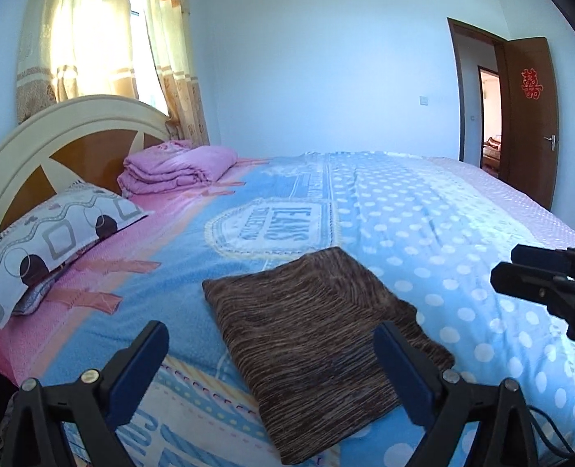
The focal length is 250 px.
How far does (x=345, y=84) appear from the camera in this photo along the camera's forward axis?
6.607ft

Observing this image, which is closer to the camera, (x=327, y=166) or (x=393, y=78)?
(x=327, y=166)

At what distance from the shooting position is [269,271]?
0.362 m

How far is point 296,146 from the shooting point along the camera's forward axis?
2.332 m

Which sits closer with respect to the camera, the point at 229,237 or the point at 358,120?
the point at 229,237

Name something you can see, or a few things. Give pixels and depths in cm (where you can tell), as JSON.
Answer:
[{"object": "blue dotted blanket", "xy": [461, 234], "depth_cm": 48.0}, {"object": "folded pink quilt", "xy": [177, 168], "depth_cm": 98.3}, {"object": "patterned pillow", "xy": [54, 238], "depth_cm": 38.7}, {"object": "open brown door", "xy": [527, 119]}, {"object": "brown striped knit garment", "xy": [317, 337], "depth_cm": 25.2}, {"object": "black cable", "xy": [552, 436]}]

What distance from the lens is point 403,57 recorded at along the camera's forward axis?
1786 millimetres

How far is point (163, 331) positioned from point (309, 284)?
0.252 meters

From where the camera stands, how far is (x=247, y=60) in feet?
6.611

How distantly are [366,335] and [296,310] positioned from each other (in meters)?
0.090

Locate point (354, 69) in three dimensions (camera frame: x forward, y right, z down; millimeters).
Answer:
(1939, 651, -1546)

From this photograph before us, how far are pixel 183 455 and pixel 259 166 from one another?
4.114 ft

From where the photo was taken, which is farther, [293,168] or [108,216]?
[293,168]

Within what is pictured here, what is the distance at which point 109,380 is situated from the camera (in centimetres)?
5.4

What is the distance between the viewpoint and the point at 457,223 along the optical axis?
1.734ft

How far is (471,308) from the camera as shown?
0.285 meters

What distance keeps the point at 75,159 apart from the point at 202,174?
0.566 m

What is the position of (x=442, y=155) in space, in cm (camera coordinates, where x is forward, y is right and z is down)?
(211.7, 157.8, -80.7)
